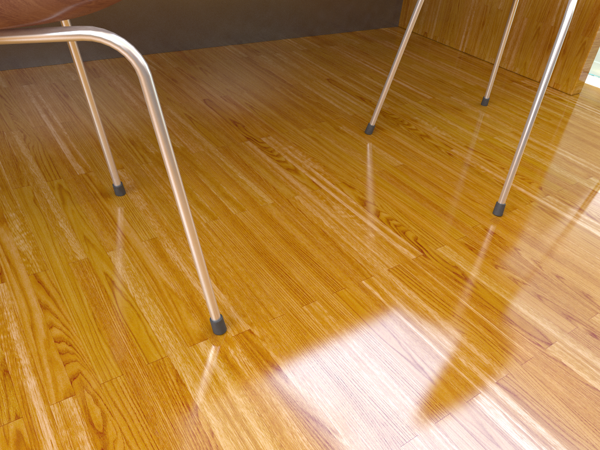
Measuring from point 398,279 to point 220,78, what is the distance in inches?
32.9

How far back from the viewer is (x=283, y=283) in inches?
29.2

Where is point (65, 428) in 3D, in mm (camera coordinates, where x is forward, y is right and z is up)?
(534, -241, -209)

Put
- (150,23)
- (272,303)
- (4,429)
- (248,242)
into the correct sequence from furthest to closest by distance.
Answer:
(150,23) > (248,242) > (272,303) > (4,429)

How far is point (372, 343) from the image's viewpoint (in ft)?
2.18

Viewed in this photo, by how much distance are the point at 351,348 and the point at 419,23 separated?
61.1 inches

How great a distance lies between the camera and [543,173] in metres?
1.09

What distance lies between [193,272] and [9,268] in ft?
0.82

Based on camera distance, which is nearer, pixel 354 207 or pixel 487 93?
pixel 354 207

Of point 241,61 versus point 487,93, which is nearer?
point 487,93

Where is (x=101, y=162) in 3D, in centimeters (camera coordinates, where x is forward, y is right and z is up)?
(97, -37, 12)

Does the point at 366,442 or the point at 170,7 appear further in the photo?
the point at 170,7

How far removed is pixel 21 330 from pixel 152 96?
357mm

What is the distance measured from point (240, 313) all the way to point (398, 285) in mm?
236

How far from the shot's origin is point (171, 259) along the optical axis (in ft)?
2.50

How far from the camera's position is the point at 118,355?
614 millimetres

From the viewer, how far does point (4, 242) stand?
2.49ft

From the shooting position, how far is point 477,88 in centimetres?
148

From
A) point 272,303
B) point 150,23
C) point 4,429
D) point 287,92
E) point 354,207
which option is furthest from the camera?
point 150,23

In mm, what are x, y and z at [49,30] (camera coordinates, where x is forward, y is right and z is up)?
(434, -209, 163)

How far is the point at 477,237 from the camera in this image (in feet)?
2.88

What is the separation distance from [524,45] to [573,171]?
64cm

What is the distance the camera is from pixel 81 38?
0.44m
